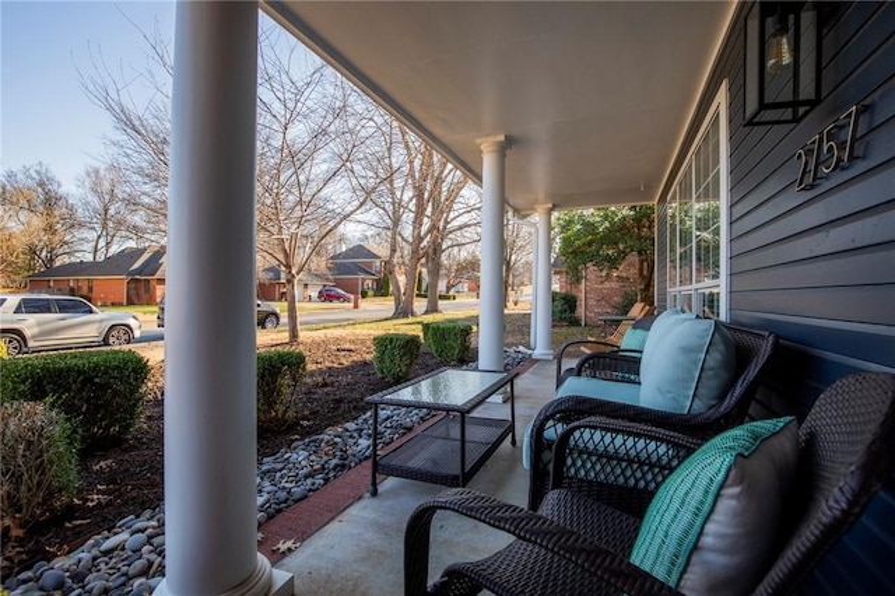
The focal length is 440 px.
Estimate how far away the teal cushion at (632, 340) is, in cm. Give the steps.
Endpoints: (637, 328), (630, 350)
True size ≈ 21.0 cm
Apparent size = √((637 - 630)² + (350 - 328)²) = 23 px
Depth = focal length · true size / apparent size = 440 · 21.0 / 23 = 401.7 cm
